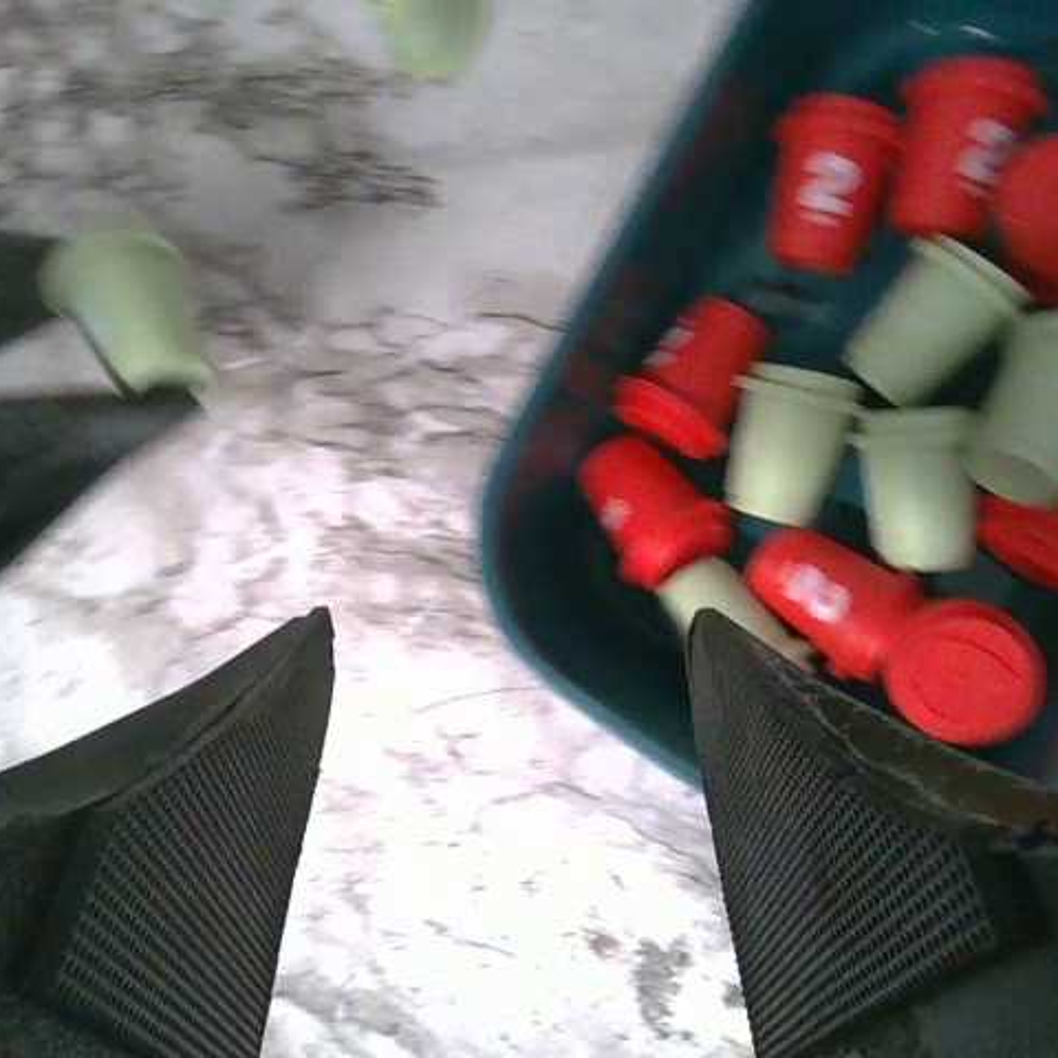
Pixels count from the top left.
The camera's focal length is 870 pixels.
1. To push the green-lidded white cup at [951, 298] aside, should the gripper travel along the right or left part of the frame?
right
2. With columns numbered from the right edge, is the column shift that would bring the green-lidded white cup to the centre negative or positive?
positive
